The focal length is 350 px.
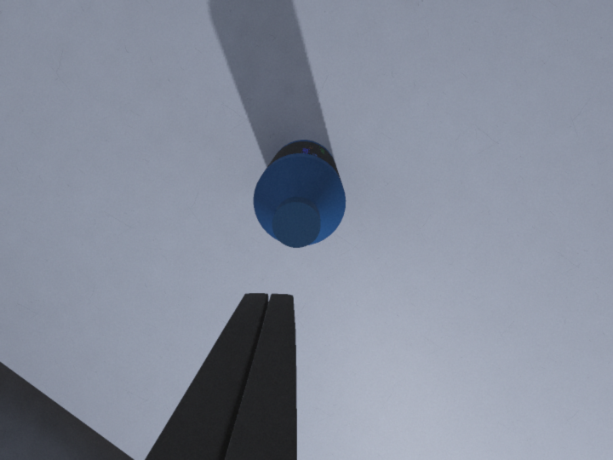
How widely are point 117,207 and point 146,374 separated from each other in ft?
0.755

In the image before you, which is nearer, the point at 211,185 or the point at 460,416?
the point at 211,185

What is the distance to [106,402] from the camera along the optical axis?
0.487 metres

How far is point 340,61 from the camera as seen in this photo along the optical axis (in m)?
0.334

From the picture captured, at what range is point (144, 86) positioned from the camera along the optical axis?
345 millimetres

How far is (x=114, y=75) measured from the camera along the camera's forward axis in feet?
1.123

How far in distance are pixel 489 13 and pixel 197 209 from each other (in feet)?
1.110

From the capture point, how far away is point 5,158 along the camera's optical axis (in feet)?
1.223

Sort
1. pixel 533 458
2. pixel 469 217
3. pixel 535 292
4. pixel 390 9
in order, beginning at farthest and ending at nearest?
pixel 533 458 → pixel 535 292 → pixel 469 217 → pixel 390 9

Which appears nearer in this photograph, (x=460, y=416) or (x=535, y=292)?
(x=535, y=292)

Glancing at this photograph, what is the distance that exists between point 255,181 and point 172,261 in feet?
0.458

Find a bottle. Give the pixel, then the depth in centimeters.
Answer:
[300,188], 23.4 centimeters

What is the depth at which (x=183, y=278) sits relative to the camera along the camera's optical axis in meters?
0.418

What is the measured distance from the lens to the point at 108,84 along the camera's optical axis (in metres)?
0.345

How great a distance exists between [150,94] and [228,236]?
0.163 m

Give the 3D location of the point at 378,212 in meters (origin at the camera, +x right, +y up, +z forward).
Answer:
(0.078, 0.019, 0.384)

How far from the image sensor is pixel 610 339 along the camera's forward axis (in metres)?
0.434

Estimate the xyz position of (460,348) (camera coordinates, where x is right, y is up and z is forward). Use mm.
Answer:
(193, -149, 444)
